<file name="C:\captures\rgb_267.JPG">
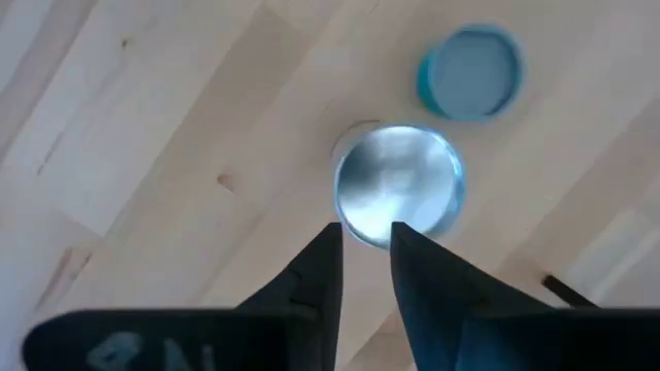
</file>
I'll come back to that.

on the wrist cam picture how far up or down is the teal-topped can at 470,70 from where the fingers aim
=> 4.9 centimeters up.
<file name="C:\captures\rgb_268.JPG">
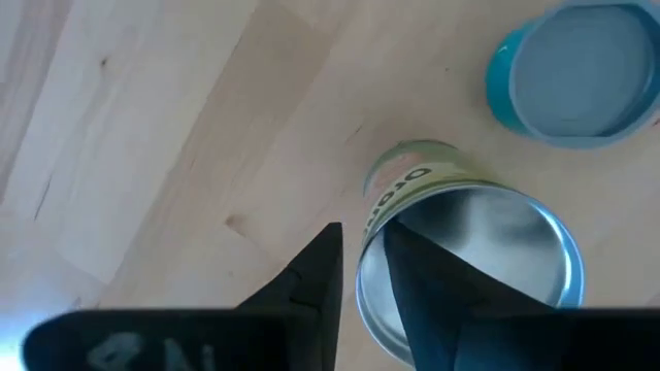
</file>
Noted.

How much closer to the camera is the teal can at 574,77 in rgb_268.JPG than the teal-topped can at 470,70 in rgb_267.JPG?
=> 8.6 centimeters.
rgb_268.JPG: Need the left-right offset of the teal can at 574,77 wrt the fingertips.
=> 9.6 centimeters to the right.
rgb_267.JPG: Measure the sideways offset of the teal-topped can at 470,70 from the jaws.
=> 8.7 centimeters to the right.
